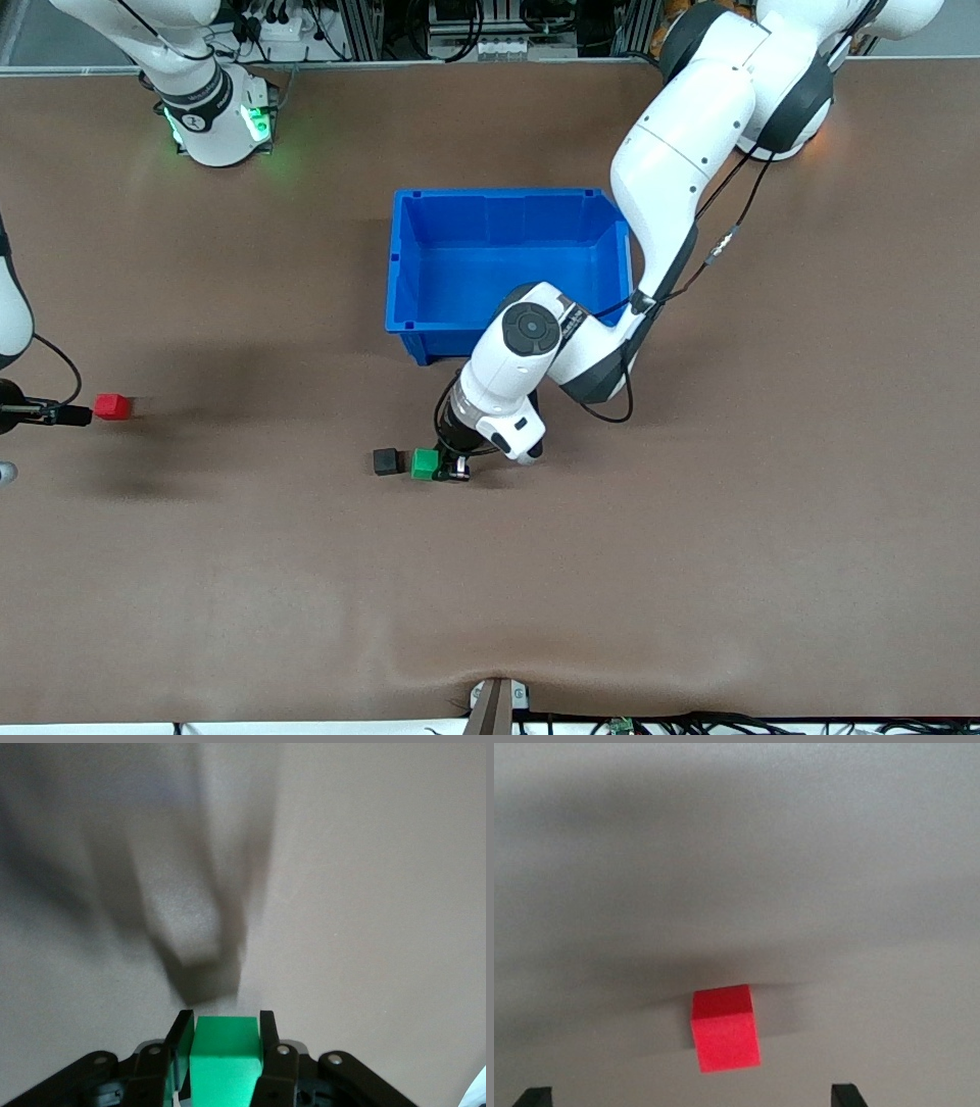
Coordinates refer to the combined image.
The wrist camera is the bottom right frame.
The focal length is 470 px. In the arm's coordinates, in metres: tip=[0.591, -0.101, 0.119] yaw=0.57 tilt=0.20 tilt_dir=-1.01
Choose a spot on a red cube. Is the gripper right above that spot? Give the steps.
Red cube: pixel (725, 1025)
Spot straight below the gripper: (704, 956)
Gap right in the image ≈ 0.012 m
Gap up in the image ≈ -0.028 m
Image right, in the arm's axes = (cos(yaw), sin(yaw)) = (cos(0.57), sin(0.57)) = (0.842, 0.540)
Image up, in the arm's axes = (-sin(yaw), cos(yaw)) = (-0.540, 0.842)
Move = gap right × image right + gap up × image up = 0.012 × (0.842, 0.540) + (-0.028) × (-0.540, 0.842) = (0.025, -0.017) m
Goal = tip + move = (0.591, -0.101) + (0.025, -0.017) = (0.616, -0.118) m
Distance to move = √(0.025² + (-0.017)²) = 0.030 m
Lined up (within 0.02 m)? 0.030 ≥ 0.02, so no
